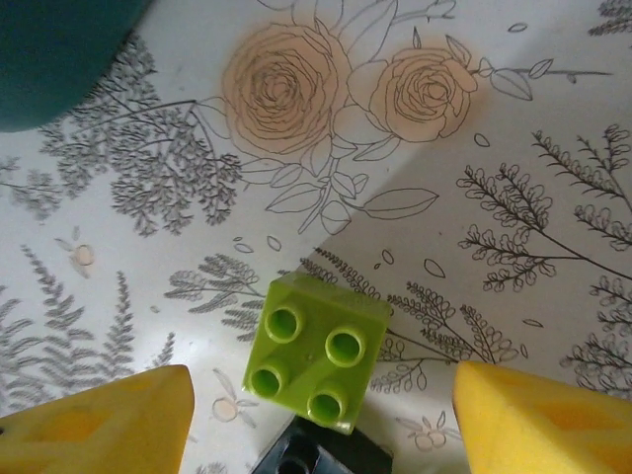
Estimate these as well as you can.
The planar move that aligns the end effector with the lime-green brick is 0.001 metres left and 0.002 metres up.
